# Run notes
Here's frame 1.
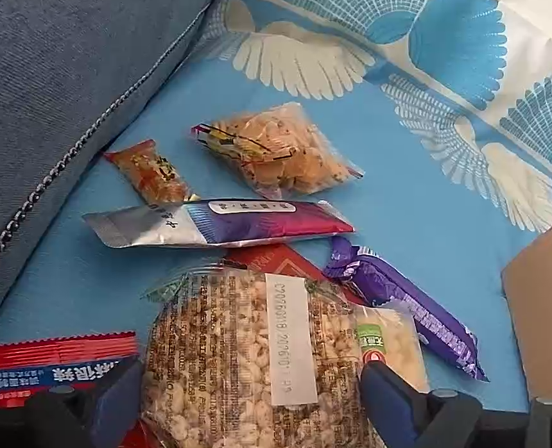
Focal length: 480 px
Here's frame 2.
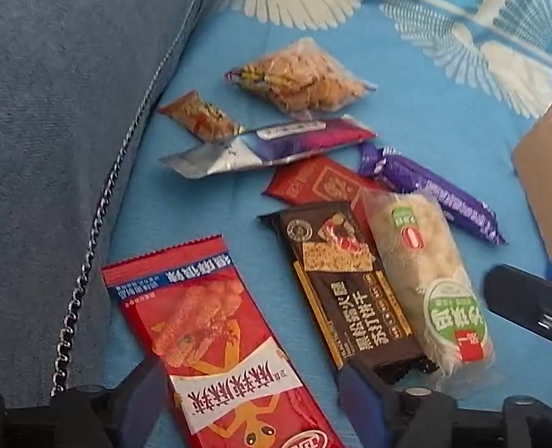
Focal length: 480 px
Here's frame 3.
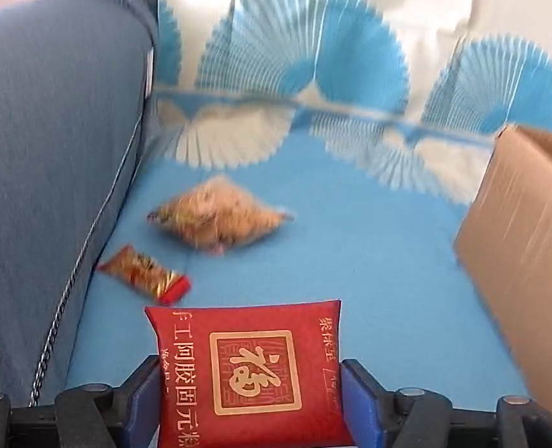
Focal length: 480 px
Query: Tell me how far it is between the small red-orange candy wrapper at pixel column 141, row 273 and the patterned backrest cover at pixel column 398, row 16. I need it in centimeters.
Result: Roughly 46.3cm in a straight line.
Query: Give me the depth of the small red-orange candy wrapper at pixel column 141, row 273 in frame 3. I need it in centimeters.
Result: Looks like 31.7cm.
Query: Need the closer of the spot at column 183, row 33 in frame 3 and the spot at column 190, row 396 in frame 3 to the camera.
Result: The spot at column 190, row 396 in frame 3 is nearer.
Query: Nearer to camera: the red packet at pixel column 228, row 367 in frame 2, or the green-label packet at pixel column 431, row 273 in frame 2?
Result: Closer: the red packet
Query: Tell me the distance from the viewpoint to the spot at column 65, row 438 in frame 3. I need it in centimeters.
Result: About 7.3cm.
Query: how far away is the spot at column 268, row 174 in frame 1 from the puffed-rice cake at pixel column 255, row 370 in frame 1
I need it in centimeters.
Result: The distance is about 16.2cm.
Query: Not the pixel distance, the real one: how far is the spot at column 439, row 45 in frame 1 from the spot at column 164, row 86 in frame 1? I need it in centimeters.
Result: Best guess: 31.1cm.
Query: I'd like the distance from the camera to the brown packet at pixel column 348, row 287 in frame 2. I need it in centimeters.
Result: Close to 23.3cm.
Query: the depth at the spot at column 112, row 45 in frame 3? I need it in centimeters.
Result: Somewhere near 38.3cm.
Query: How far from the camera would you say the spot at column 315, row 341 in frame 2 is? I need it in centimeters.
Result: Looks like 22.9cm.
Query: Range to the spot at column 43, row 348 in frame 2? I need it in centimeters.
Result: Roughly 13.8cm.
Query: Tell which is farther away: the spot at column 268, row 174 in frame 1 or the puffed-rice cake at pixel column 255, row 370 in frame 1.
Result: It would be the spot at column 268, row 174 in frame 1.
